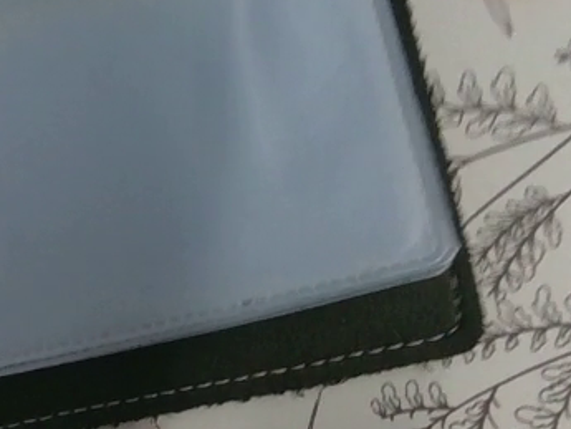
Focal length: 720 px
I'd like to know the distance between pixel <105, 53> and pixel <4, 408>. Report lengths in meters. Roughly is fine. 0.06 m.
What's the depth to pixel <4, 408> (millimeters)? 108 mm.
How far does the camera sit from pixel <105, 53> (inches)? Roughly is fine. 4 in.
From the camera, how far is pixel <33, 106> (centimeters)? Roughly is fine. 11 cm.
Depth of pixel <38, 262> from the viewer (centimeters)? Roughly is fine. 11 cm.
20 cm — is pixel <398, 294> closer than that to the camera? Yes.
